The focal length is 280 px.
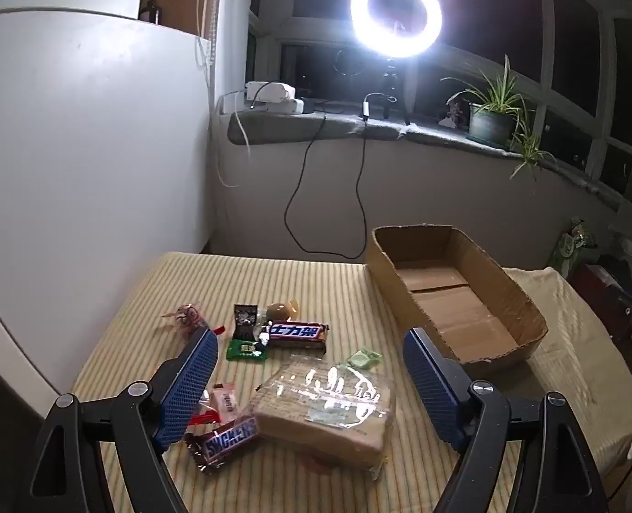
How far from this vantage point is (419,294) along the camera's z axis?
15.32 inches

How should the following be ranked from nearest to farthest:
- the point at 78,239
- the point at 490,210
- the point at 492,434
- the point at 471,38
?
the point at 492,434, the point at 78,239, the point at 490,210, the point at 471,38

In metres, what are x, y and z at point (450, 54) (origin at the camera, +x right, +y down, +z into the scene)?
(0.685, -1.020, 1.038)

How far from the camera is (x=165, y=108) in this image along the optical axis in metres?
0.399

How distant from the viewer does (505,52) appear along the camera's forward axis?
970mm

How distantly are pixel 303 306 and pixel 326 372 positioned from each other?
134 millimetres

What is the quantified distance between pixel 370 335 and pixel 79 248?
14.55 inches

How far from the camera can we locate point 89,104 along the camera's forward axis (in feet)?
0.705

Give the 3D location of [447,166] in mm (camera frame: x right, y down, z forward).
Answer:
(344, -235, 658)

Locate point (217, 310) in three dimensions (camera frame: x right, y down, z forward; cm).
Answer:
(-12.5, 6.8, 33.9)

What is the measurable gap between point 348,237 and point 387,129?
30.7cm

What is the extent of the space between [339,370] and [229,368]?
0.383 feet

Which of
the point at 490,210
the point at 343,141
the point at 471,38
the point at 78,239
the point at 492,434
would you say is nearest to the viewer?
the point at 492,434

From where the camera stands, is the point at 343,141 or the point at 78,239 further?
the point at 343,141

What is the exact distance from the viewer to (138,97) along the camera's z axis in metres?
0.310

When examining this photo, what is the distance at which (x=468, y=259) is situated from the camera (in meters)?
0.420

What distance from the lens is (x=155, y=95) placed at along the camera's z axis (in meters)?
0.354

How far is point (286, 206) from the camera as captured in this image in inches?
28.04

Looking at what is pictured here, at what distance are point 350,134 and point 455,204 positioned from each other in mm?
353

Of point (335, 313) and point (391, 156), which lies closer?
point (335, 313)

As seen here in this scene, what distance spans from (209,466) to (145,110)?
473 mm

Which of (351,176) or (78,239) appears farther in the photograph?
(351,176)

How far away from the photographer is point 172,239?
509mm
